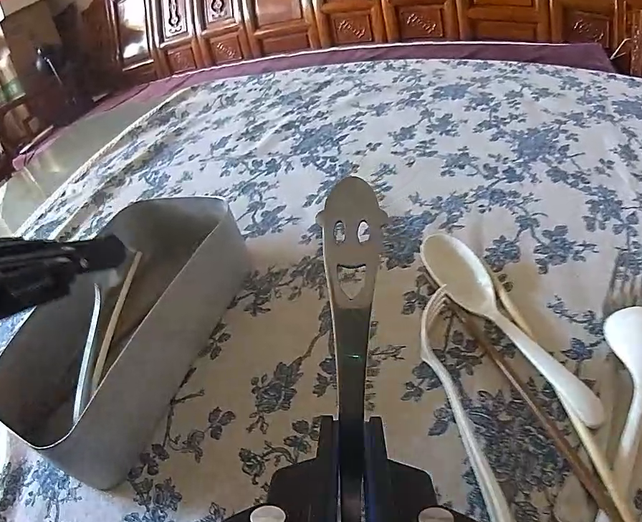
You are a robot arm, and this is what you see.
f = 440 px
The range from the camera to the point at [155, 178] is 512 mm.
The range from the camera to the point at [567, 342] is 218 mm.
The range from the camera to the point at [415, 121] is 466 mm.
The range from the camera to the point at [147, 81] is 1689 mm.
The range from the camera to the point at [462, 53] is 1006 mm.
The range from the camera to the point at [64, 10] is 1655 mm.
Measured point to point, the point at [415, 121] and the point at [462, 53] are 709 mm apart.
